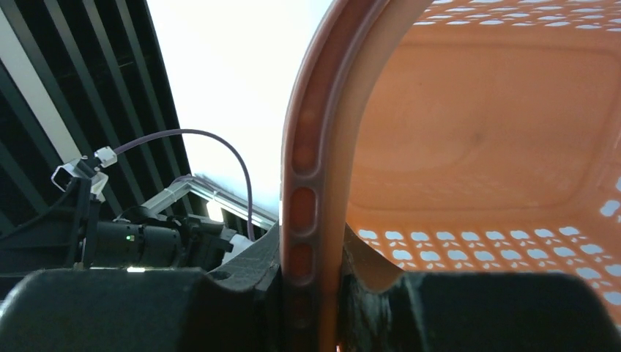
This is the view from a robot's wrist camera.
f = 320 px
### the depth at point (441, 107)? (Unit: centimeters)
~22.7 cm.

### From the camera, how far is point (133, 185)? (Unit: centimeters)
~168.6 cm.

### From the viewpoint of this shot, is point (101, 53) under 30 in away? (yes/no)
No.

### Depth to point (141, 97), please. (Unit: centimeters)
~152.4 cm.

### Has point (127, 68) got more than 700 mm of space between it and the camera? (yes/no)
Yes.

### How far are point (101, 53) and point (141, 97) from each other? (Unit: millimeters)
~244 mm.

